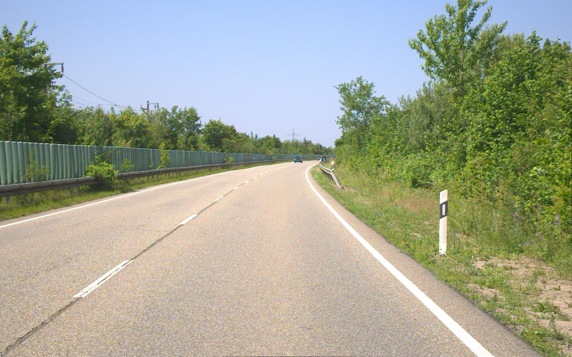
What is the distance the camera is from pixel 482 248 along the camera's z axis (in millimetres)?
18326

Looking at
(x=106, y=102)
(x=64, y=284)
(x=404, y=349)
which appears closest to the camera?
(x=404, y=349)

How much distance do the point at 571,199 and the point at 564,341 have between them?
921cm

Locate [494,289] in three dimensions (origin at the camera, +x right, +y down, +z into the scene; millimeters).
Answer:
(2649, 1430, 12867)

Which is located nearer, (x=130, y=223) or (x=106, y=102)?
(x=130, y=223)

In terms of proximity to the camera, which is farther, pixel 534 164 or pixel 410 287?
pixel 534 164

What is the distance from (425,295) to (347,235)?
27.4ft

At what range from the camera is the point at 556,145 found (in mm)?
20244

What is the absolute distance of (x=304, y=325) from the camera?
370 inches

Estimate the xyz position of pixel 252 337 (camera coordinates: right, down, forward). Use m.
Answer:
(-0.27, 1.37, 8.64)

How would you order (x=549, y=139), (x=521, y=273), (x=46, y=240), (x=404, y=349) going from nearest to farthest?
(x=404, y=349) → (x=521, y=273) → (x=46, y=240) → (x=549, y=139)

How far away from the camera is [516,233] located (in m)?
20.2

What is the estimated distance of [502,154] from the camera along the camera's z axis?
24961mm

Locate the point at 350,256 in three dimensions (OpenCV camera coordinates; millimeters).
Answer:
(1047, 1274, 16066)

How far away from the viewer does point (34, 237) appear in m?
18.2

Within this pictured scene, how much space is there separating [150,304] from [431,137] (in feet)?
100

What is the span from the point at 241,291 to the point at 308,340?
304 cm

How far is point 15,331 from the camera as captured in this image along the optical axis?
8.71 m

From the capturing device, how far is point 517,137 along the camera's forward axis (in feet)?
82.7

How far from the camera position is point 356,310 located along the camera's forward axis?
1028 centimetres

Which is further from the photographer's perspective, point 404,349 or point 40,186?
point 40,186

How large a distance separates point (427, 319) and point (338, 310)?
0.96 m

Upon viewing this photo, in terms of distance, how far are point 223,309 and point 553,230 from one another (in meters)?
8.09
